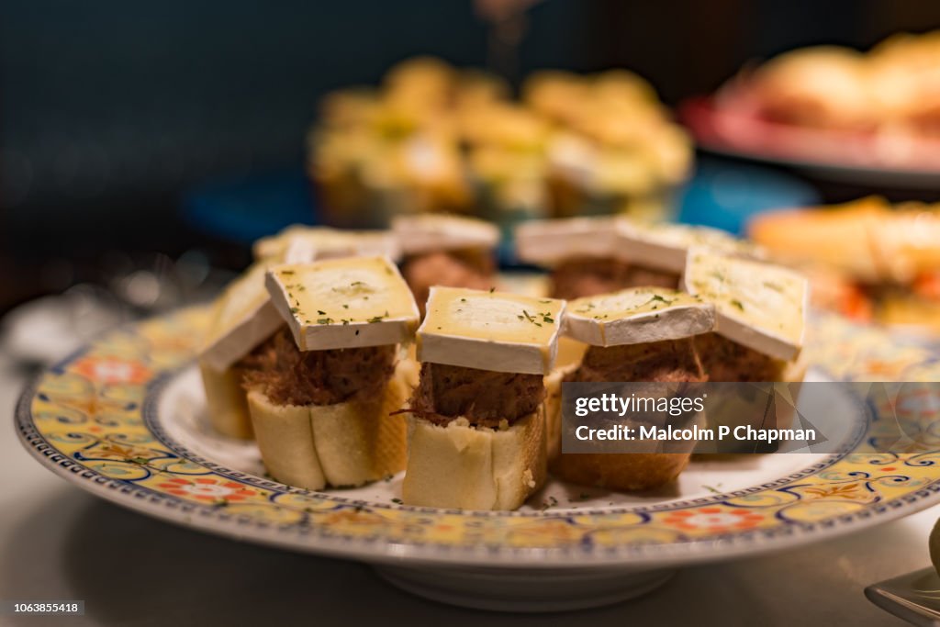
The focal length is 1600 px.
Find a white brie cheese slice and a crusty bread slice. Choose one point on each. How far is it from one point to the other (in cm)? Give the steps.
White brie cheese slice: at (343, 302), depth ≈ 51.1 cm
Crusty bread slice: at (333, 438), depth ≈ 51.8 cm
Difference in the image plane ≈ 4.4 cm
Depth difference = 51.8 - 51.1 = 0.7 cm
Total distance = sqrt(difference in the image plane^2 + depth difference^2) = sqrt(4.4^2 + 0.7^2) = 4.5 cm
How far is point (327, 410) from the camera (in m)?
0.52
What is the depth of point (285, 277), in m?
0.53
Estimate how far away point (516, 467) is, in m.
0.49
